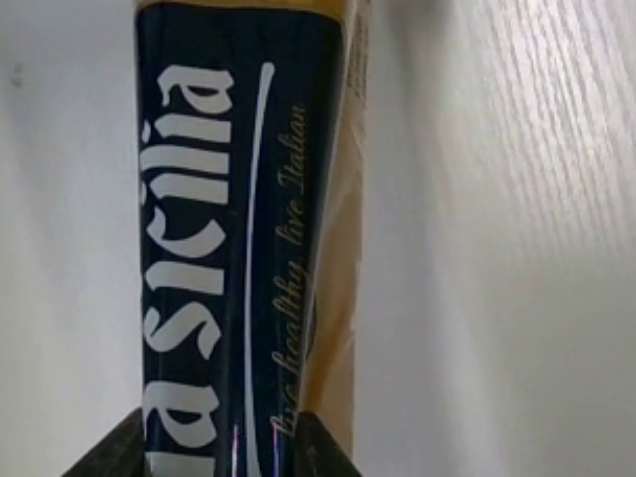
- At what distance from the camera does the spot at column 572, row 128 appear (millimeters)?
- 258 mm
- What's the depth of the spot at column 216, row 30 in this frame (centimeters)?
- 15.5 cm
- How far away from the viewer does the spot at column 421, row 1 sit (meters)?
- 0.272 m
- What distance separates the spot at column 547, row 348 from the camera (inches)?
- 10.2 in
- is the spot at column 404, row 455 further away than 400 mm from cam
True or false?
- false
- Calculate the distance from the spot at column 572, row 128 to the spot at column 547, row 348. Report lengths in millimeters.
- 67 mm
